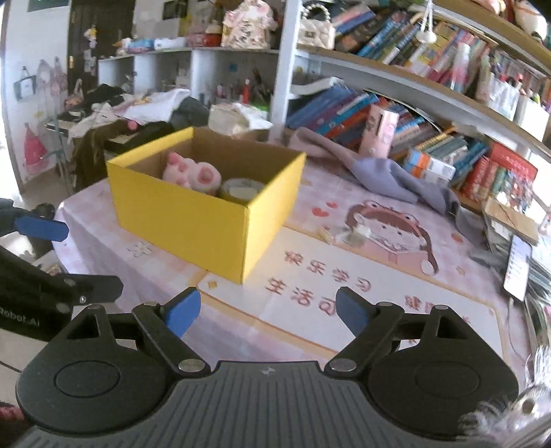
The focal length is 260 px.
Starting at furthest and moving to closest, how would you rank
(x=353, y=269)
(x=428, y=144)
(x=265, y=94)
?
(x=265, y=94)
(x=428, y=144)
(x=353, y=269)

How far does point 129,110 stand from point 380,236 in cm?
86.9

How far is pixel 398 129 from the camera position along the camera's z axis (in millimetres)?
649

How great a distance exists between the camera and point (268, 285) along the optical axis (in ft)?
1.09

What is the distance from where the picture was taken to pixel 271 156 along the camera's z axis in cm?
43.7

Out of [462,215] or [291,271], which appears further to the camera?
[462,215]

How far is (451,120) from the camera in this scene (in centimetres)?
64.7

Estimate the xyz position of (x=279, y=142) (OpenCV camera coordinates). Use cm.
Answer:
(3.3, -23.7, 67.3)

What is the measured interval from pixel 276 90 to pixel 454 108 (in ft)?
1.99

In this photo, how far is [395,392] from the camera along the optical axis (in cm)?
4.3

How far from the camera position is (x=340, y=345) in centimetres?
27.1

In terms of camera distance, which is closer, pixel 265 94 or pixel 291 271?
pixel 291 271

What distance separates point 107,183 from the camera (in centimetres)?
49.0

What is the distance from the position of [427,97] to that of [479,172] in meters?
0.31

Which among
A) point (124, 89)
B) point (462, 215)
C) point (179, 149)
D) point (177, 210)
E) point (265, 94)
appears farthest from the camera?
point (124, 89)

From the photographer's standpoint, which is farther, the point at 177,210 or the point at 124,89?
the point at 124,89

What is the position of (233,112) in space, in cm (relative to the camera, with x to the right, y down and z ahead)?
(-8.5, -29.8, 60.3)

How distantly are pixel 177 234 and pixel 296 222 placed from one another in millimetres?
218

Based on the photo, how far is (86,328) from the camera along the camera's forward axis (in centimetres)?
6.6

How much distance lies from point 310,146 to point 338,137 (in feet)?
0.55

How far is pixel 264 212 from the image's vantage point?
0.32 m

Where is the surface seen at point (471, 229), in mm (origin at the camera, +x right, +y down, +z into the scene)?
(545, 0, 526)

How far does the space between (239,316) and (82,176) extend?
83.5 cm
